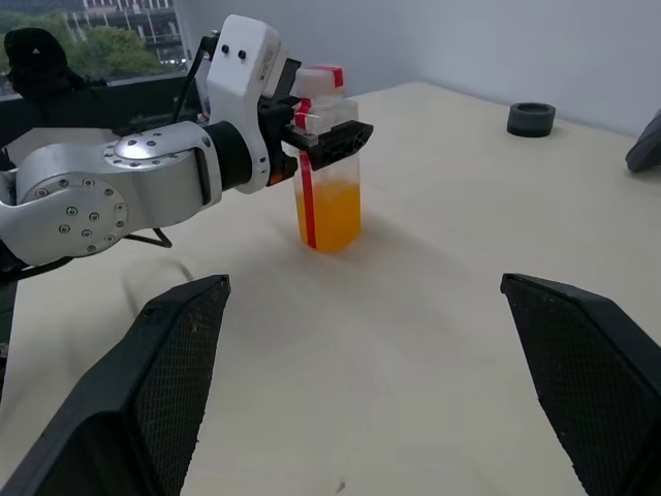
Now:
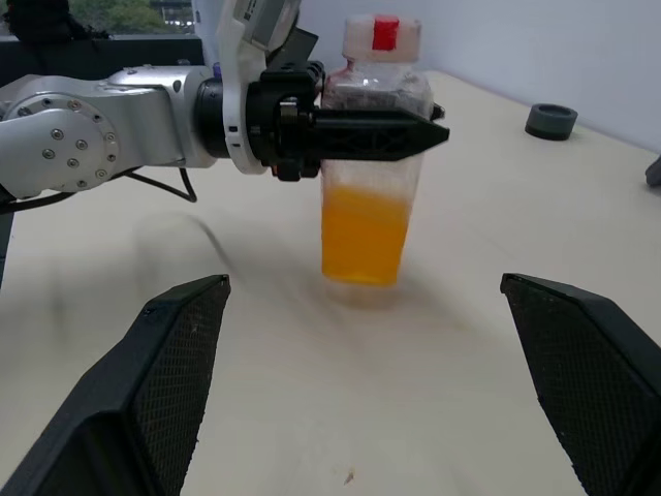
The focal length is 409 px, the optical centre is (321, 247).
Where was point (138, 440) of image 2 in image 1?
on the gripper
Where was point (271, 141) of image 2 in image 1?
moved
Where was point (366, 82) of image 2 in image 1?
moved
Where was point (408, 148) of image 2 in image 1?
moved
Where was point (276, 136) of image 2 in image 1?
moved
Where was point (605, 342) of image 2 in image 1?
on the gripper
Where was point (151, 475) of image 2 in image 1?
on the gripper
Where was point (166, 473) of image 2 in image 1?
on the gripper
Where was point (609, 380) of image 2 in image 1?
on the gripper
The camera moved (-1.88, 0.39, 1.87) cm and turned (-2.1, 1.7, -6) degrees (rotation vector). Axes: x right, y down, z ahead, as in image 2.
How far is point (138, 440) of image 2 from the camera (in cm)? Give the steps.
Match in image 1: it moves with the camera, so can't triangulate
Estimated depth ≈ 5.9 cm
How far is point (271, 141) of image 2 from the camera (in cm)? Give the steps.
Match in image 1: it moved, so can't triangulate
Estimated depth ≈ 22.8 cm
